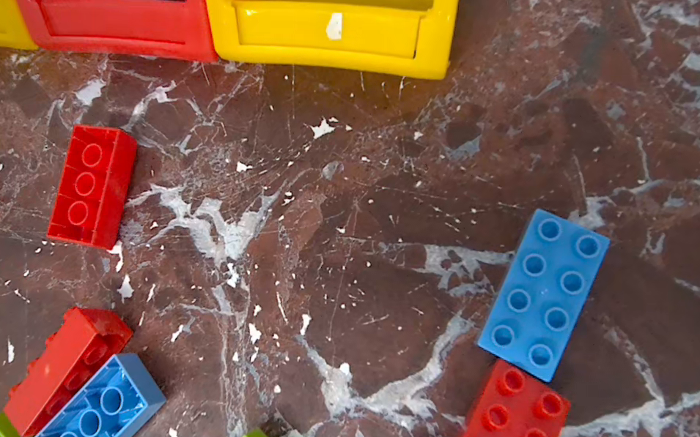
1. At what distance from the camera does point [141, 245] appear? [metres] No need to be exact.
I'd estimate 0.28m.
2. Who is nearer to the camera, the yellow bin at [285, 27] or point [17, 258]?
The yellow bin at [285, 27] is the nearer one.
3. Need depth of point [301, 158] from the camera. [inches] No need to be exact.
Roughly 11in from the viewpoint.
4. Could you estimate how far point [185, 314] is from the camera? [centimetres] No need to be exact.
About 27cm from the camera.
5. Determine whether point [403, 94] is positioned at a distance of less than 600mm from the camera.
yes
